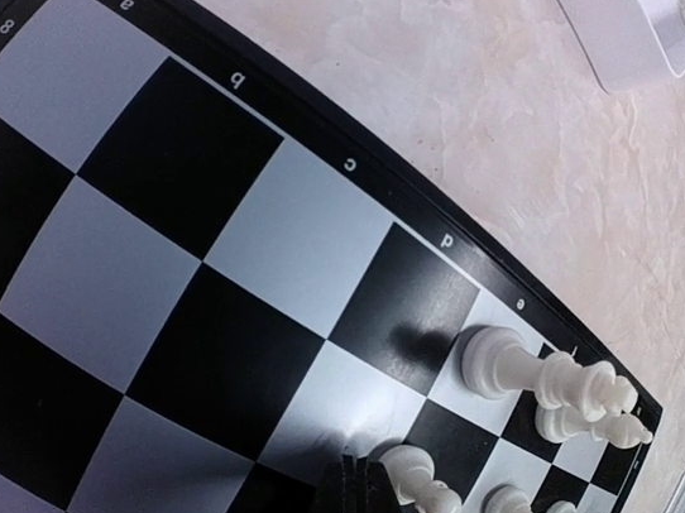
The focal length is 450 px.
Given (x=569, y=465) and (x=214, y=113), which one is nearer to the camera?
(x=214, y=113)

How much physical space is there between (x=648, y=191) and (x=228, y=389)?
0.686ft

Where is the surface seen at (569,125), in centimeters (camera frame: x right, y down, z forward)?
(9.0, -5.2, 15.8)

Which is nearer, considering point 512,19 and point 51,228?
point 51,228

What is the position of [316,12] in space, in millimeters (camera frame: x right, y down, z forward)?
(-8, -70, 115)

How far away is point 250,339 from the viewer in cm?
9.0

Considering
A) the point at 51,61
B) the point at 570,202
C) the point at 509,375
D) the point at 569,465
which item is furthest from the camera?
the point at 570,202

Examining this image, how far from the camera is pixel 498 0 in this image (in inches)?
5.72

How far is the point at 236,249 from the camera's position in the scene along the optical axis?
89 mm

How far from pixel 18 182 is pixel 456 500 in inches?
4.38

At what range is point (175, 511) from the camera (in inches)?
3.19

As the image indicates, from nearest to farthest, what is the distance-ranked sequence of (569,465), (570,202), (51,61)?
(51,61), (569,465), (570,202)

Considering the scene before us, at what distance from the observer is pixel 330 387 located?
9.7cm

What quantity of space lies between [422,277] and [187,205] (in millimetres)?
57

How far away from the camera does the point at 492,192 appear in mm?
139

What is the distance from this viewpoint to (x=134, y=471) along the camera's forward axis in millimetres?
79

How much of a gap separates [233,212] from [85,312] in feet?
0.119

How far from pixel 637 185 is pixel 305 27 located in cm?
16.7

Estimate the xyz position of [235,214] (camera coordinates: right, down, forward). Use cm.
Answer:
(-2.2, -0.9, 8.9)

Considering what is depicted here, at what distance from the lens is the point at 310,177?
3.78 inches

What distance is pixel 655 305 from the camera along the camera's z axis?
0.605ft

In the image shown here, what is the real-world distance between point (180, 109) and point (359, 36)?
0.205 ft

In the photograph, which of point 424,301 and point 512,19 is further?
point 512,19
